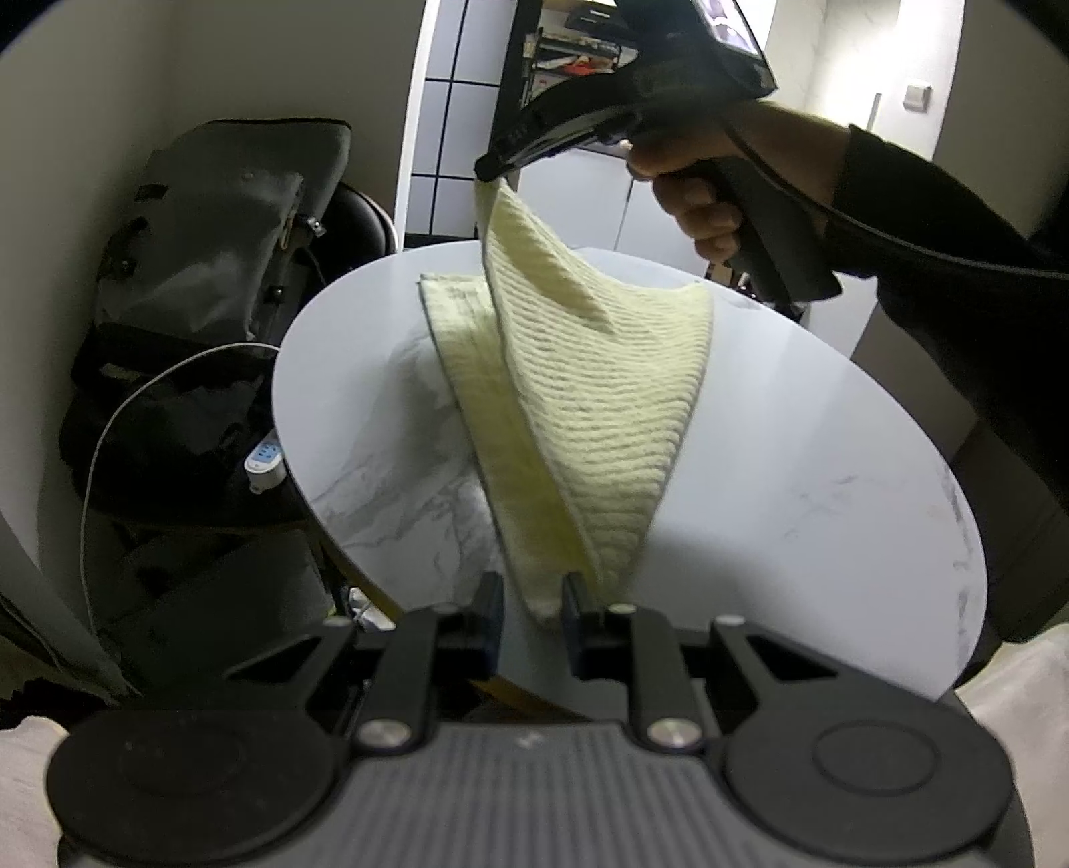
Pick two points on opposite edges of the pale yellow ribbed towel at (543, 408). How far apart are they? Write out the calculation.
True span ≈ 13.6 cm
Edges: (446, 373), (674, 456)
Span in pixels = √((674 - 446)² + (456 - 373)²) = 243 px
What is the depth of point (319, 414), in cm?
23.0
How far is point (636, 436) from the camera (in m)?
0.254
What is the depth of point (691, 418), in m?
0.289
